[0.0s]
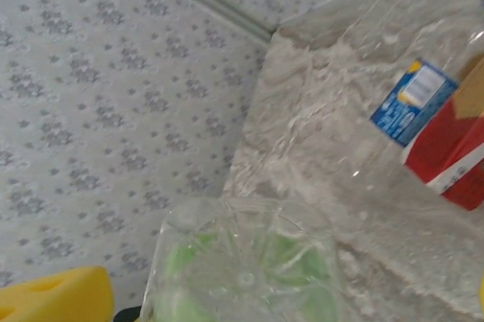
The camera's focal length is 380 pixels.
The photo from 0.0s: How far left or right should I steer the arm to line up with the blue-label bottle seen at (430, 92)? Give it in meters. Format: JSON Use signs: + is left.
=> {"left_m": -0.128}
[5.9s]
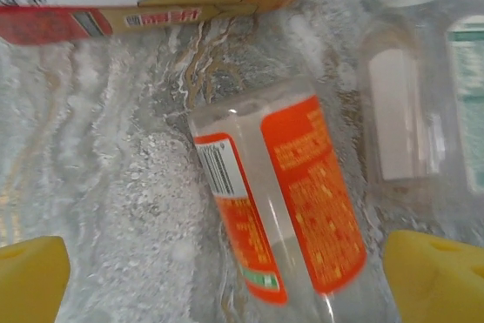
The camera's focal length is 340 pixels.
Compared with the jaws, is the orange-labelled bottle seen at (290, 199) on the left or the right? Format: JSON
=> {"value": "right"}
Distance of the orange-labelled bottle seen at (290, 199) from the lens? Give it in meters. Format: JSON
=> {"value_m": 0.128}
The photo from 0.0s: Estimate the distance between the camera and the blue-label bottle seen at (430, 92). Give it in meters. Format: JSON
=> {"value_m": 0.347}
